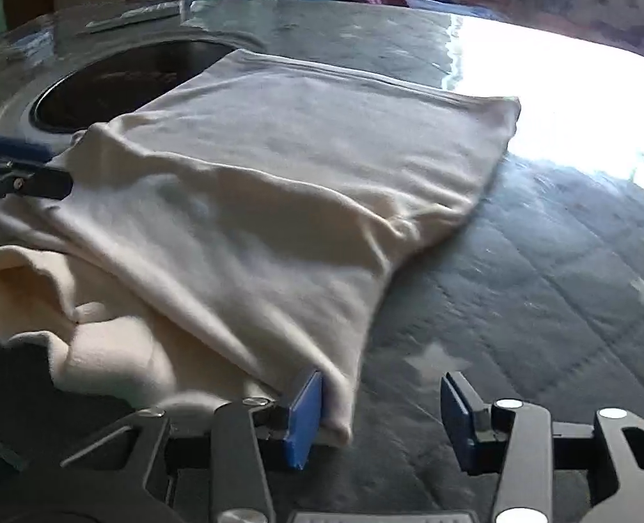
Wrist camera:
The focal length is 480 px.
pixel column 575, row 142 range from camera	33.0 cm
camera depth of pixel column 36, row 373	19.0 cm
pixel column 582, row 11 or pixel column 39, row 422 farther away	Pixel column 582, row 11
